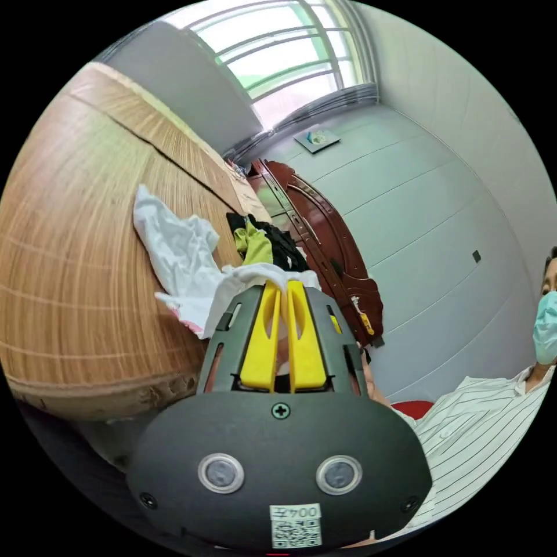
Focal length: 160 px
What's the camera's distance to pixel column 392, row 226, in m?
Around 1.525 m.
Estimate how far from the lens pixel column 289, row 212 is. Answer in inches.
It's 66.6 in away.
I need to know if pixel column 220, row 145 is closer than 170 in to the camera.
Yes.
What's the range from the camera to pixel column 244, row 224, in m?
I'd estimate 0.917 m.
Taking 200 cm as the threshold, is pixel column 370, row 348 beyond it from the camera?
No.
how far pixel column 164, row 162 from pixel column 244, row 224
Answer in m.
0.550 m
